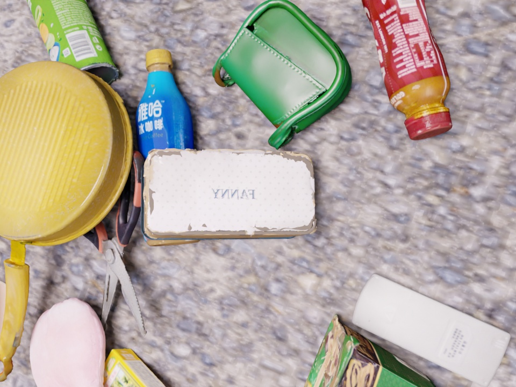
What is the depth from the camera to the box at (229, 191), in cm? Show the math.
Edge pixels: (142, 196), (315, 196)
Actual size across the view ≈ 17.1 cm
Size in pixels = 315 - 142 = 173 px
Focal length ≈ 490 px
Depth = focal length * actual size / size in pixels = 490 * 17.1 / 173 = 48.4 cm
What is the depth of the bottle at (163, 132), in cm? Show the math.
Edge pixels: (159, 49), (172, 244)
Actual size across the view ≈ 21.8 cm
Size in pixels = sqrt((172 - 159)^2 + (244 - 49)^2) = 195 px
Depth = focal length * actual size / size in pixels = 490 * 21.8 / 195 = 54.8 cm
